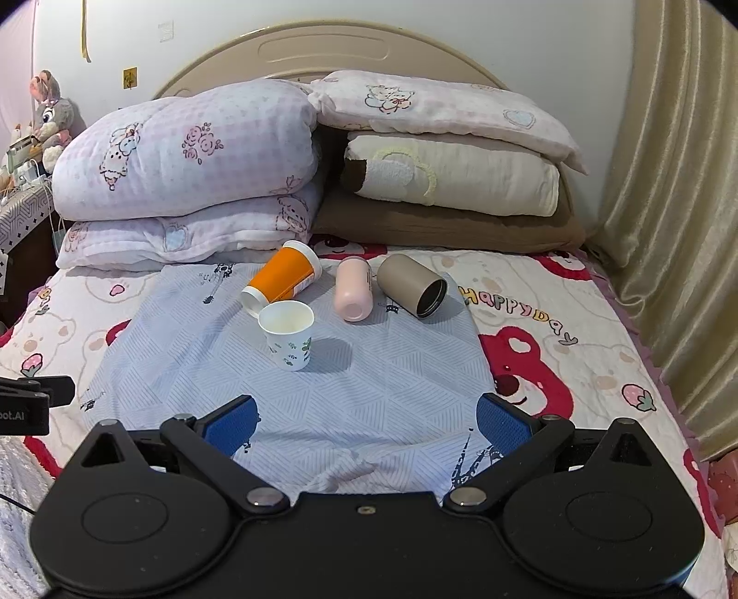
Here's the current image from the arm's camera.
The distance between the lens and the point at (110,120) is twenty-one inches.
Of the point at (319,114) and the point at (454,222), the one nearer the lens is the point at (319,114).
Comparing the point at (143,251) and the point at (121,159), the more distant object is the point at (143,251).
